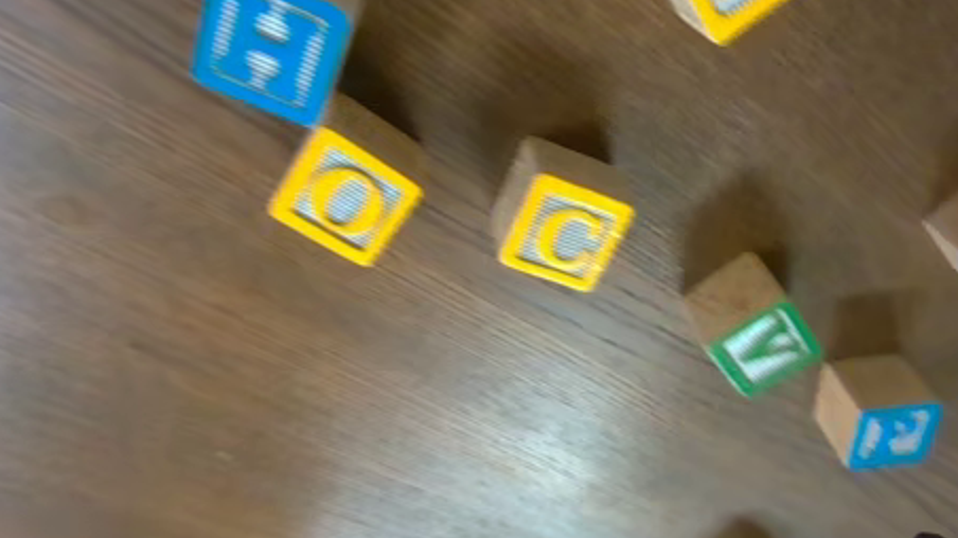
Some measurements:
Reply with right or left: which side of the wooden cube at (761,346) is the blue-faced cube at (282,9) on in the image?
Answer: left
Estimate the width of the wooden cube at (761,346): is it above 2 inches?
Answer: no
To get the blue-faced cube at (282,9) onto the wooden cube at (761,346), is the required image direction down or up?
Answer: down
